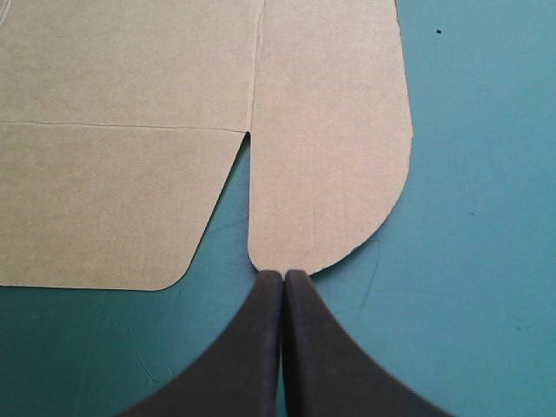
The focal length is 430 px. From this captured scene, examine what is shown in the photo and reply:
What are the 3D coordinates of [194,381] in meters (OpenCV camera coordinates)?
(-0.013, 0.030, 0.068)

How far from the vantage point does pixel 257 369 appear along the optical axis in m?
0.07

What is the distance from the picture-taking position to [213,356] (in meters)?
0.08

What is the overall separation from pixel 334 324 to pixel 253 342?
0.060 ft

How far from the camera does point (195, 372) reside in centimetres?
7.1

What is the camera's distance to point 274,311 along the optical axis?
0.09m

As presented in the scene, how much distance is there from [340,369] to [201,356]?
0.080 ft

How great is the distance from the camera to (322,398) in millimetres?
63

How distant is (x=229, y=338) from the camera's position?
0.08 meters

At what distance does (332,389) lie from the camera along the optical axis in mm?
66

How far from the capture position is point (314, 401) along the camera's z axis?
62mm

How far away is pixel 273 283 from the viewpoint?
10.7 centimetres

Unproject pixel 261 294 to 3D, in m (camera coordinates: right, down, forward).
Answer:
(-0.004, 0.025, 0.101)

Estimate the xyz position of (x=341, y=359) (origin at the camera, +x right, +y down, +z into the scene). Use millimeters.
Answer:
(11, 30, 76)
